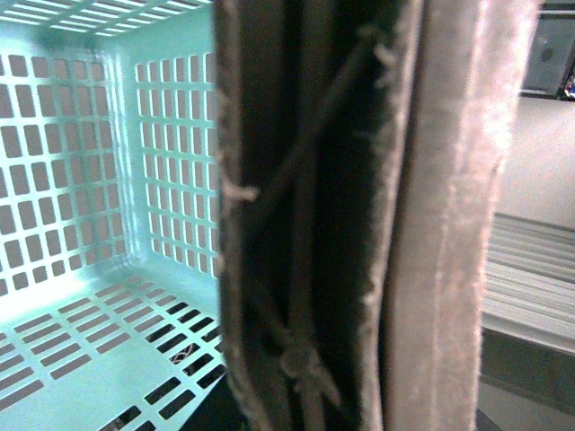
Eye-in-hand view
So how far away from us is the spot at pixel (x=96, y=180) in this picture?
30.2 cm
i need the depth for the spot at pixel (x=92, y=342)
26.0 cm
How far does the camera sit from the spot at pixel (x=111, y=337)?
26.4 cm
